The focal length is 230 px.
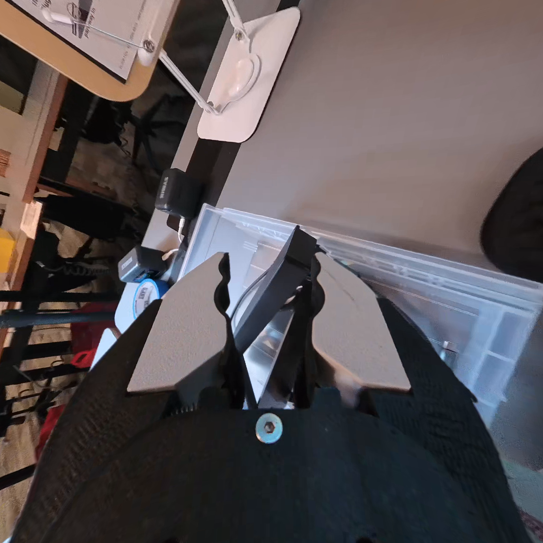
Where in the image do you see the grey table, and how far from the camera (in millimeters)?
(382, 117), 269 millimeters

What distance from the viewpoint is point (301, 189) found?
315 mm

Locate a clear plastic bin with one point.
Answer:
(411, 273)

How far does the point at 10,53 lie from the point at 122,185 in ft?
3.165

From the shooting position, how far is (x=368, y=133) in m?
0.275

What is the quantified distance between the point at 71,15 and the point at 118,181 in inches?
97.63

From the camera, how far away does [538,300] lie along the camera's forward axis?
0.124 m

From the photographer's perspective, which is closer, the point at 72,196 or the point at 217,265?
the point at 217,265

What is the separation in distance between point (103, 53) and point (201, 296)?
35.2 cm

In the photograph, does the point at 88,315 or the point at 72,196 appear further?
the point at 72,196

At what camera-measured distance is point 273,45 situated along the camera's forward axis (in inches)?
15.01

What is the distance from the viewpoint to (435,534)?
3.7 cm

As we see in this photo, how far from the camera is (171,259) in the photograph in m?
0.456

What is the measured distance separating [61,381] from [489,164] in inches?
125.97

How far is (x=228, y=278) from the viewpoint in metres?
0.122

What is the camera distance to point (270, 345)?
299 mm

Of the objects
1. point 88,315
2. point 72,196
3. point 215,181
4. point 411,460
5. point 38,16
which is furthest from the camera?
point 72,196

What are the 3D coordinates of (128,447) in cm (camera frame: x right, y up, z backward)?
(-2.9, -3.6, -4.7)

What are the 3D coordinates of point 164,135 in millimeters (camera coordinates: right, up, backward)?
(-863, 1093, -1832)
